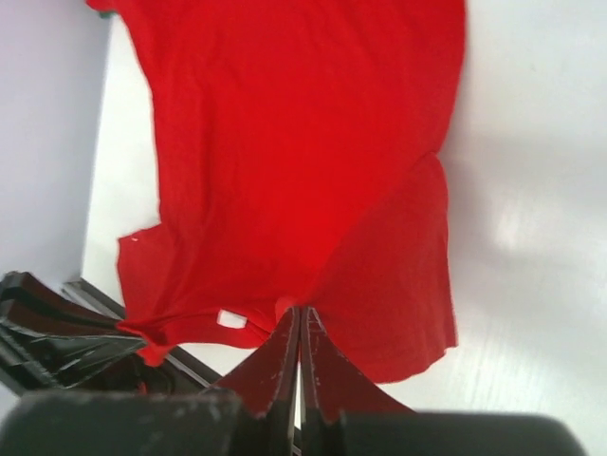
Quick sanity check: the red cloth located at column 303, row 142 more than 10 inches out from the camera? yes
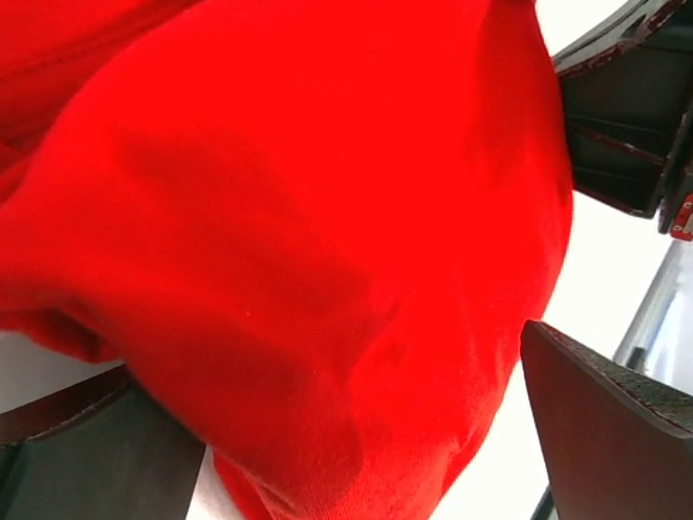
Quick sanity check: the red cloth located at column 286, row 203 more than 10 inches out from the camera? no
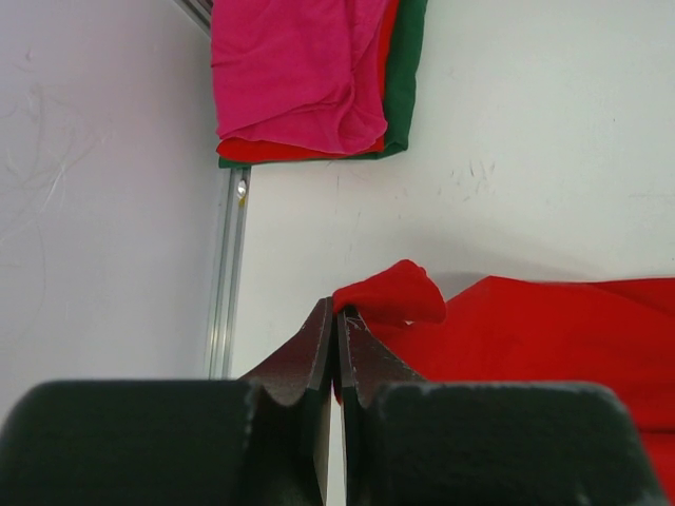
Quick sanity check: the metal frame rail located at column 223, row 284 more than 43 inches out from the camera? no
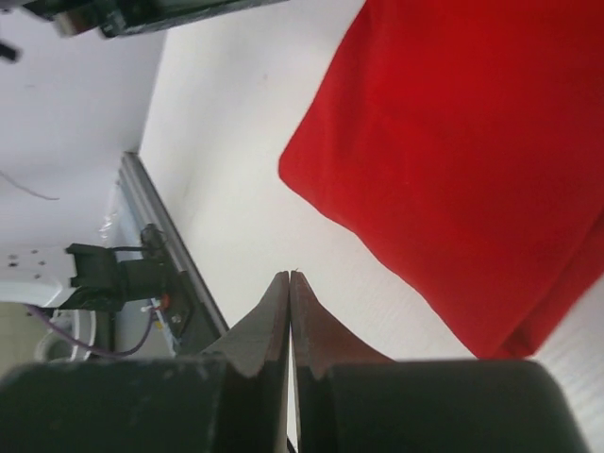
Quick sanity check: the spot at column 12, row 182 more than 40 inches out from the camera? no
